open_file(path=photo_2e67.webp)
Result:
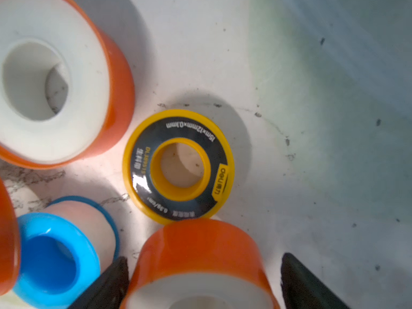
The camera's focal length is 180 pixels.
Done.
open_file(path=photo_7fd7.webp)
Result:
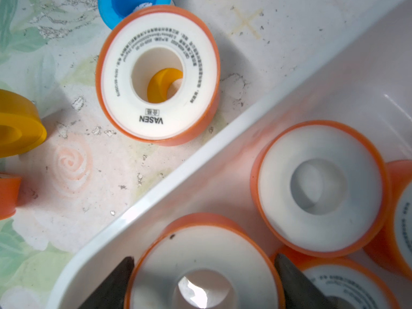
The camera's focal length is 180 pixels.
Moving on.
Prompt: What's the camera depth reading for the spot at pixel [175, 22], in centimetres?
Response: 10.5 centimetres

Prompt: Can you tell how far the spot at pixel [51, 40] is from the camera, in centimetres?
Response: 15.7 centimetres

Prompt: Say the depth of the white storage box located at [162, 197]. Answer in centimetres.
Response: 7.8 centimetres

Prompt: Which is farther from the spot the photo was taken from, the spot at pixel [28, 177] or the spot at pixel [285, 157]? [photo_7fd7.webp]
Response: the spot at pixel [28, 177]

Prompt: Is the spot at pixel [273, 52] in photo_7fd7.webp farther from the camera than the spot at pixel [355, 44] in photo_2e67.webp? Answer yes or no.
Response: yes

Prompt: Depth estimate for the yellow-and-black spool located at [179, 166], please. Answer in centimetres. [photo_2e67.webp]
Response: 10.6 centimetres

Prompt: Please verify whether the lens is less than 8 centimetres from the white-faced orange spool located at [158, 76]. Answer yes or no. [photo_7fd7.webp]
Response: no

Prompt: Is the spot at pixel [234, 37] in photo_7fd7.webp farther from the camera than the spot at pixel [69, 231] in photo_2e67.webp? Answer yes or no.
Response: yes

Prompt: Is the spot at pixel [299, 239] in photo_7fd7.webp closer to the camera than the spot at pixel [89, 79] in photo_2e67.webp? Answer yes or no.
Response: no

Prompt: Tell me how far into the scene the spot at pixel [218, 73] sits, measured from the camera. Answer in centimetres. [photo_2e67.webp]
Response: 10.1 centimetres

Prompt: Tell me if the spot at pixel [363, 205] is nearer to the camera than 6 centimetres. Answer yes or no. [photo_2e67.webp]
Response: no

